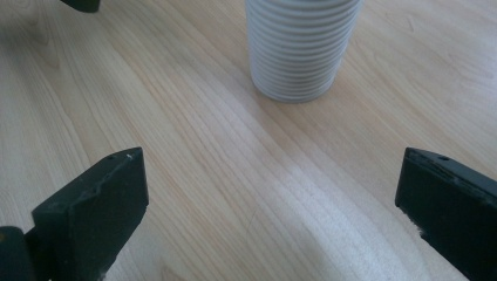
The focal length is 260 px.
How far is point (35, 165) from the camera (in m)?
0.20
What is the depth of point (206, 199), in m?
0.17
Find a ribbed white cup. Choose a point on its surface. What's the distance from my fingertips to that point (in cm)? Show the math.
Where the fingertips would meet: at (268, 155), depth ~ 11.2 cm
Ribbed white cup: at (299, 29), depth ~ 14.1 cm
Ahead = object depth - fingertip depth = 14.1 - 11.2 = 2.9 cm
Right of the fingertips ~ 2.0 cm
Down from the fingertips ~ -6.8 cm
Total distance = sqrt(ahead**2 + right**2 + down**2) = sqrt(2.9**2 + 2.0**2 + (-6.8)**2) = 7.7 cm
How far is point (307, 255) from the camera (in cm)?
15.5
